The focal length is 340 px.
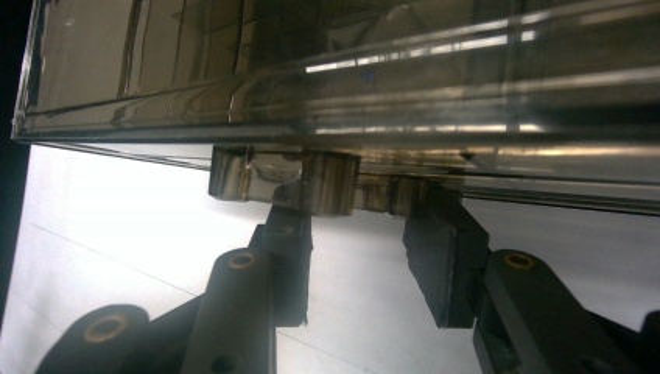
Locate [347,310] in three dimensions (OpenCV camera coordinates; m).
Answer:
(0.008, 0.056, 0.153)

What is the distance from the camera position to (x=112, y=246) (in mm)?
296

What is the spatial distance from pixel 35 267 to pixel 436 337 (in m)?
0.490

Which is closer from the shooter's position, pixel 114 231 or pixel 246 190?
pixel 246 190

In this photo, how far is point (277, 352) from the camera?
0.176 m

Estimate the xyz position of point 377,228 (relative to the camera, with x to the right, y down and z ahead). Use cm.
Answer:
(2.1, 1.8, 14.8)

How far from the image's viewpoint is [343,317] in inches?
6.09

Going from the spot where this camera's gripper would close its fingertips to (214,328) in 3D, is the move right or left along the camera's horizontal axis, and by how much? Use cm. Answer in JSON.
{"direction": "left", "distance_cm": 2.7}

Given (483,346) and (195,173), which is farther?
(195,173)

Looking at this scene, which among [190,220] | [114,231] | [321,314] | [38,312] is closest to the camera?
[321,314]

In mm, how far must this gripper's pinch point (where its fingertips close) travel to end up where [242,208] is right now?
106

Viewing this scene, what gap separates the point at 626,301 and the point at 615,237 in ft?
0.061

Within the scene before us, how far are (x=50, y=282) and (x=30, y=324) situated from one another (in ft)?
0.246

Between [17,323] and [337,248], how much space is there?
502 millimetres

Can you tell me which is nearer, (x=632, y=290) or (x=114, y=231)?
(x=632, y=290)

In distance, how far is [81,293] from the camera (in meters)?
0.326

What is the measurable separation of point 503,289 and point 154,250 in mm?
255

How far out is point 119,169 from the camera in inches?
11.84

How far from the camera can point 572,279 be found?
10.7cm

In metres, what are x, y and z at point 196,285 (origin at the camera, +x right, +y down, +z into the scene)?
(-0.087, 0.065, 0.221)

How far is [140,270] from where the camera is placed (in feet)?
0.868

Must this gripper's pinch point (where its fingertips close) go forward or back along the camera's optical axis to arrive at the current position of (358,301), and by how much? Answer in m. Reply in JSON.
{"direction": "forward", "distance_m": 0.038}

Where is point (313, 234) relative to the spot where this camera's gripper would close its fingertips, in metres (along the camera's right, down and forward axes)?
(-0.017, 0.017, 0.056)

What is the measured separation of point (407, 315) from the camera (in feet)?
0.450

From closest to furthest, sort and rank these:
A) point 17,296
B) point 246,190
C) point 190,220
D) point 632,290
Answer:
point 246,190 → point 632,290 → point 190,220 → point 17,296

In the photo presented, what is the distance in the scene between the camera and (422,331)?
0.437 ft

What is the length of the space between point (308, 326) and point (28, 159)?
51.4 cm
